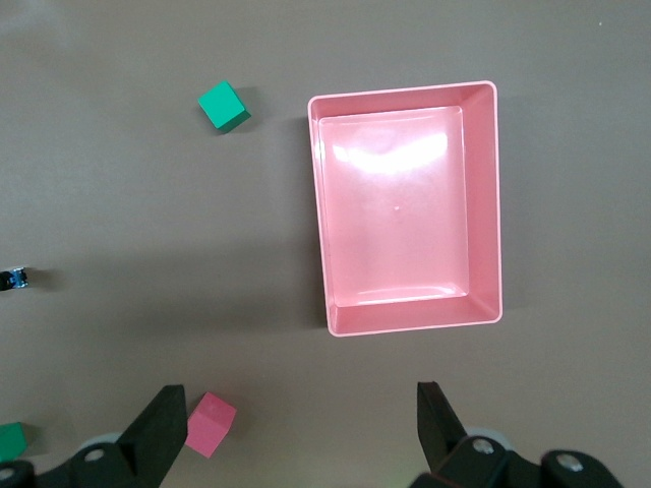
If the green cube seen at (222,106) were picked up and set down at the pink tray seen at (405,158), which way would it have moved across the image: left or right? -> right
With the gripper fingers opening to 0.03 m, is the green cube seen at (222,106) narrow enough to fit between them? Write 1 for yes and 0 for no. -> 0
